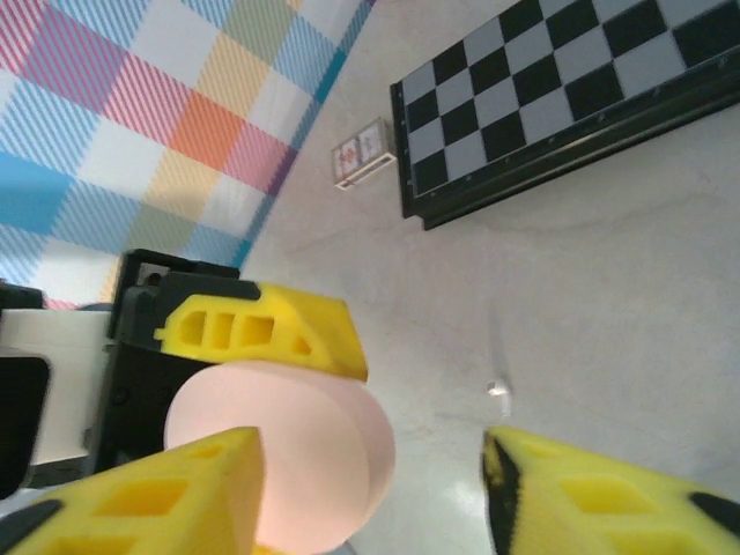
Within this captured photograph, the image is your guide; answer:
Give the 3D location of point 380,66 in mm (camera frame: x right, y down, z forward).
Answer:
(23, -293, 624)

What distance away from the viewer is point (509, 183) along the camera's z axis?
422mm

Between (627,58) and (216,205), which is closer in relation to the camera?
(627,58)

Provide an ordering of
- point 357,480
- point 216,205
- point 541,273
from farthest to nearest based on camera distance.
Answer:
1. point 216,205
2. point 541,273
3. point 357,480

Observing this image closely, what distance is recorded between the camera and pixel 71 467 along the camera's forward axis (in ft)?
0.537

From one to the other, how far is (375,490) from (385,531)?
0.391 metres

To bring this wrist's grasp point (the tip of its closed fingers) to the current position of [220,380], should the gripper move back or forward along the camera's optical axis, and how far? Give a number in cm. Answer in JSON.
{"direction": "forward", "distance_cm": 2.0}

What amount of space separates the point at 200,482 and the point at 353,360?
0.208 feet

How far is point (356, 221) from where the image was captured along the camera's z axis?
1.894 ft

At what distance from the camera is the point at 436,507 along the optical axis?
41.1 cm

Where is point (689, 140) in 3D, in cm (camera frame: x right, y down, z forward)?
(25.3, -10.8, 35.0)

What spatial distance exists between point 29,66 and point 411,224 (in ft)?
1.549

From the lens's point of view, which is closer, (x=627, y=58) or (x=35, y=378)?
(x=35, y=378)

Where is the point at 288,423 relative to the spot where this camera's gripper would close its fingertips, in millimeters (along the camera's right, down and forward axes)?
(-19, -2, 12)

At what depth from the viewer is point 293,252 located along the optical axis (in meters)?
0.649

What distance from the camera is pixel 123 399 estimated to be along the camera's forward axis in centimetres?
15.3

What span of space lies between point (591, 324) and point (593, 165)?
140mm

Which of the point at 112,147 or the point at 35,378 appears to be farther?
the point at 112,147

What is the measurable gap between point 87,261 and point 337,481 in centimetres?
66.3

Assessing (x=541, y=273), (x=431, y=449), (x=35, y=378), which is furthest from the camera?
(x=431, y=449)

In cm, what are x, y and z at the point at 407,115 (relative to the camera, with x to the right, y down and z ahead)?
(4.8, -18.3, 50.5)

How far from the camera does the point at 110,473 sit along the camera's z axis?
0.071 metres

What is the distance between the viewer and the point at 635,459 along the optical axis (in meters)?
0.321

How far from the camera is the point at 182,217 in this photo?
69.3cm

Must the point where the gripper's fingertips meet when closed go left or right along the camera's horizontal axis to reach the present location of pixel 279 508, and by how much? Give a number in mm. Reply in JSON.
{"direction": "left", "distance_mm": 21}

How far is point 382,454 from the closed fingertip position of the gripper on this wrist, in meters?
0.015

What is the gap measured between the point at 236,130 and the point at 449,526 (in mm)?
596
